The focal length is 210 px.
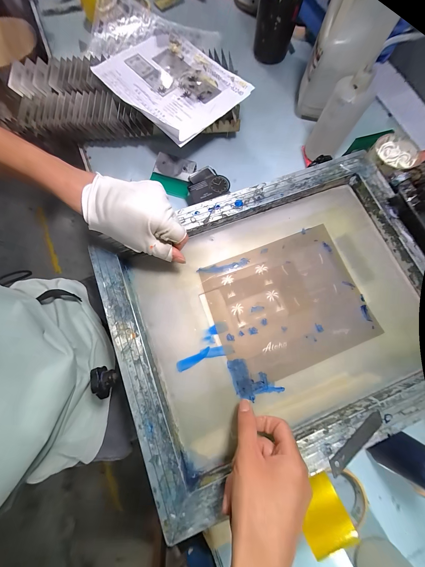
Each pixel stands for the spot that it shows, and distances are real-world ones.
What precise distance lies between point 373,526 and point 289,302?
390 mm

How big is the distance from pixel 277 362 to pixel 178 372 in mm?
145

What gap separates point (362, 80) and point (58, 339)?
661 millimetres

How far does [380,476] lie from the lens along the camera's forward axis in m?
0.364

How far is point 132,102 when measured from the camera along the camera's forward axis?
18.43 inches

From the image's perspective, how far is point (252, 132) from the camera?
1.757ft

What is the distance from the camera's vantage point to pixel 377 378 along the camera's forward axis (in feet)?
1.009

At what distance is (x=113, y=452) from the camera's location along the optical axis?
40.2 centimetres

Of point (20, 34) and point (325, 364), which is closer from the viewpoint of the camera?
point (325, 364)

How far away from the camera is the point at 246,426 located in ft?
0.789

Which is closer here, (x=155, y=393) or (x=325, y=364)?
(x=155, y=393)

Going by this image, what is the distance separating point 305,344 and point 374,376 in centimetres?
10.8

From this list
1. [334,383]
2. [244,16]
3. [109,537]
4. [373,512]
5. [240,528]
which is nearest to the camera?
[240,528]

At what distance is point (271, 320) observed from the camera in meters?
0.325

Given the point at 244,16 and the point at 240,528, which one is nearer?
the point at 240,528

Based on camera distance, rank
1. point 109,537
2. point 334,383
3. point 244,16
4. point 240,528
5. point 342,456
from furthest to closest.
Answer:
point 109,537
point 244,16
point 334,383
point 342,456
point 240,528

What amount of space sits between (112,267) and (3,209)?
5.160 ft

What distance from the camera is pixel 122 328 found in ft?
0.966

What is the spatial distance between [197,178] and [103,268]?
292 millimetres

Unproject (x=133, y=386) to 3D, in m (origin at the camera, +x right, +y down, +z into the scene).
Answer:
(-0.103, 0.134, 0.274)

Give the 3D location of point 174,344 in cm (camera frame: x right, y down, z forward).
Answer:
(-5.7, 9.0, 31.4)

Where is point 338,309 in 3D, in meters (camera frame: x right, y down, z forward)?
(0.199, 0.041, 0.332)

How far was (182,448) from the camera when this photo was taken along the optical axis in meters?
0.278
